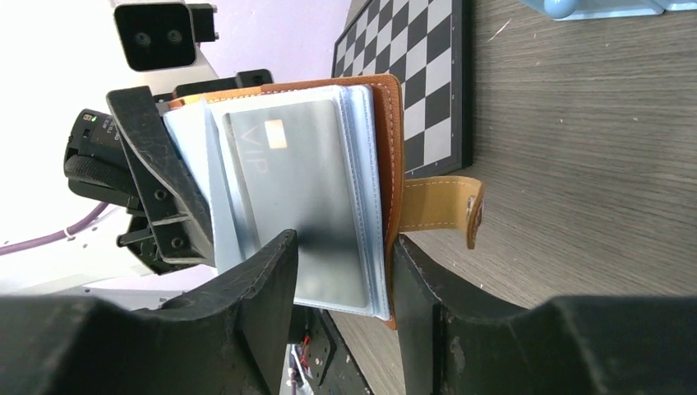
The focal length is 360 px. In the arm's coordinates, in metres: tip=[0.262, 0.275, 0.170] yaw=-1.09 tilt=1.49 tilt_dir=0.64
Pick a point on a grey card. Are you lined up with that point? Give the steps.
Grey card: at (300, 185)
Where the gripper would land, going straight down: (343, 238)
Offset right in the picture ≈ 0.013 m (measured in the arm's xy plane; from this camera angle, the point appears left of the landing spot)
Offset up in the picture ≈ 0.012 m
Picture right, in the arm's axes = (cos(yaw), sin(yaw)) = (cos(-1.09), sin(-1.09)) = (0.462, -0.887)
Picture up, in the arm's axes = (-sin(yaw), cos(yaw)) = (0.887, 0.462)
Move = offset right * picture right + offset up * picture up = 0.013 * (0.462, -0.887) + 0.012 * (0.887, 0.462) = (0.017, -0.006) m
Target = tip + move = (0.262, 0.275) + (0.017, -0.006) = (0.279, 0.269) m
Length of the move = sqrt(0.017^2 + (-0.006)^2) = 0.018 m
Lined up (within 0.02 m)? 0.018 < 0.02, so yes
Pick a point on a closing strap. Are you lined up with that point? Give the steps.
Closing strap: at (440, 202)
Where the gripper would land, going straight down: (343, 238)
Offset right in the picture ≈ 0.032 m
Offset up in the picture ≈ 0.008 m
Picture right, in the arm's axes = (cos(yaw), sin(yaw)) = (cos(-1.09), sin(-1.09)) = (0.462, -0.887)
Picture up, in the arm's axes = (-sin(yaw), cos(yaw)) = (0.887, 0.462)
Move = offset right * picture right + offset up * picture up = 0.032 * (0.462, -0.887) + 0.008 * (0.887, 0.462) = (0.022, -0.025) m
Target = tip + move = (0.262, 0.275) + (0.022, -0.025) = (0.284, 0.250) m
Length of the move = sqrt(0.022^2 + (-0.025)^2) = 0.033 m
Lined up (within 0.02 m)? 0.033 >= 0.02, so no
